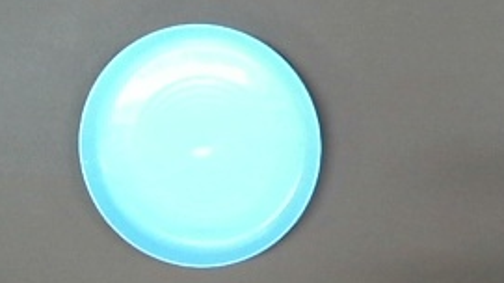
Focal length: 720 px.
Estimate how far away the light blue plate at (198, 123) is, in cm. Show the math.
Physical size: about 18.6 cm
Edges: (199, 25), (199, 267)
Size in the image = 267 - 25 = 242 px
Depth = focal length * physical size / size in the image = 720 * 18.6 / 242 = 55.3 cm
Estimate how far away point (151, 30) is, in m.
0.56
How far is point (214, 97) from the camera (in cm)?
56.0
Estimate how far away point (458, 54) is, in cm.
55.9
